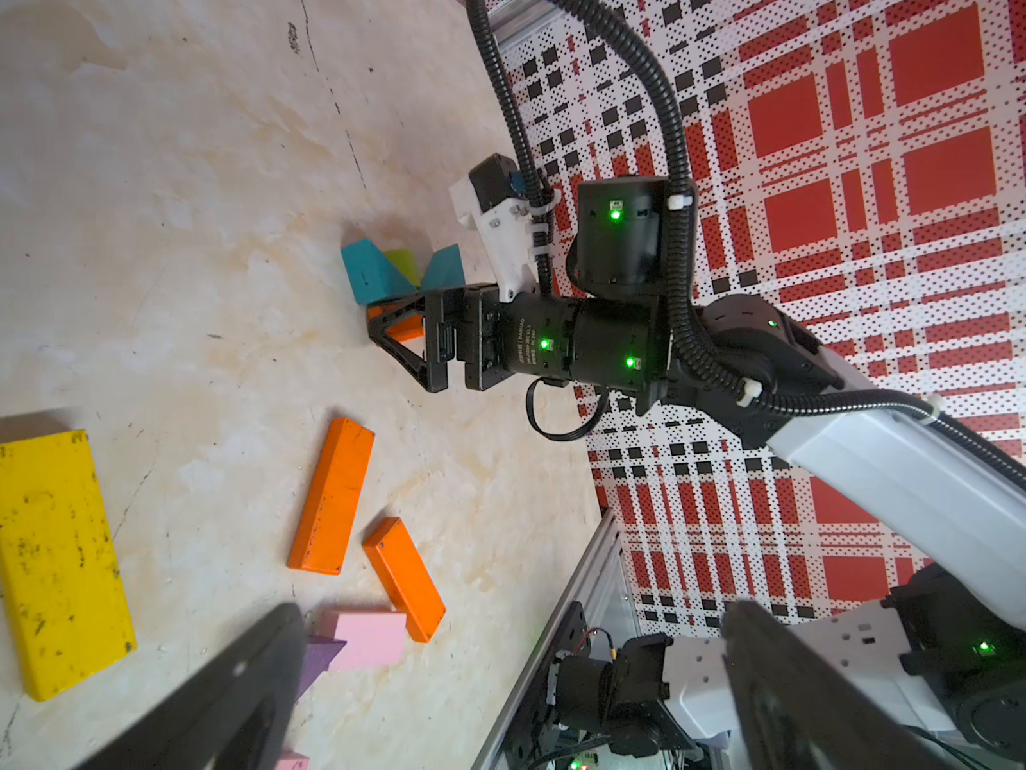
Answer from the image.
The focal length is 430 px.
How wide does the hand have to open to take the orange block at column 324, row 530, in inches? My estimate is 1.2 inches.
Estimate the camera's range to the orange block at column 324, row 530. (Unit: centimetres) 26.2 centimetres or so.
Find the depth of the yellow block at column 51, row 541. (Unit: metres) I'd say 0.161 metres.
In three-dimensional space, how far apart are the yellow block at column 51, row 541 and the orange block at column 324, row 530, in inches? Estimated: 4.7 inches.
